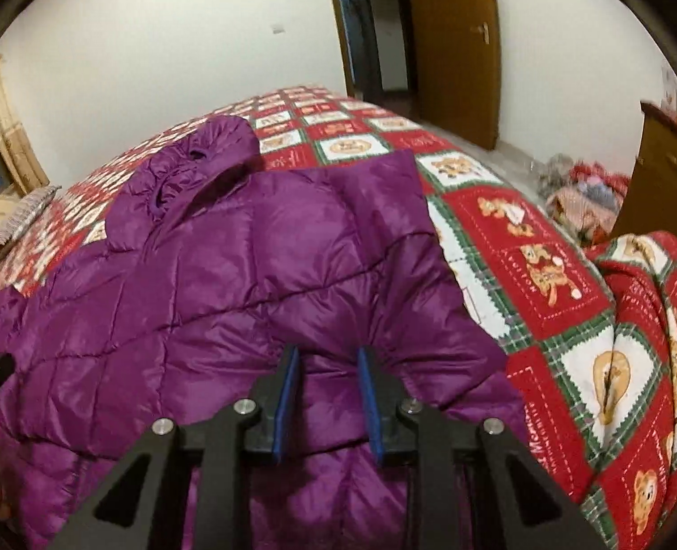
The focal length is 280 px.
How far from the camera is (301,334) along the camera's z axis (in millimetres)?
123

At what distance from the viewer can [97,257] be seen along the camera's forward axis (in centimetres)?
21.9

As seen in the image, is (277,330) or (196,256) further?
(196,256)

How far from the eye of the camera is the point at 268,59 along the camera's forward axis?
1.336 metres

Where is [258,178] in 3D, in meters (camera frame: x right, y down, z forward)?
(-0.075, -0.092, 0.245)

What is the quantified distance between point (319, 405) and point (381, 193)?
0.117 m

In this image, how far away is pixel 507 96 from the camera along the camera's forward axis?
4.155 feet

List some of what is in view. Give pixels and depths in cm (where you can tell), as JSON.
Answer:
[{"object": "bed", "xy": [534, 267], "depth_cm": 15.9}, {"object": "brown door", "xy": [457, 58]}, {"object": "wooden dresser", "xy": [661, 178]}]

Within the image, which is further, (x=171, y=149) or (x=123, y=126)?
(x=123, y=126)

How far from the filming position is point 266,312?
0.138m

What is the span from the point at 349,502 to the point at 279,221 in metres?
0.163

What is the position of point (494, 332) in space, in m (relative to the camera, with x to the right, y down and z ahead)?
(0.086, 0.030, 0.132)

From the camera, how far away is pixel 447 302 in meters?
0.116

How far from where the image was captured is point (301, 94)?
691 mm

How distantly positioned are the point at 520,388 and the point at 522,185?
1.634m

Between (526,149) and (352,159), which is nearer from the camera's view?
(352,159)

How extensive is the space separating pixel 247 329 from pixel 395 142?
0.297m

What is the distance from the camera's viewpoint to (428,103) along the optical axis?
1.930 metres
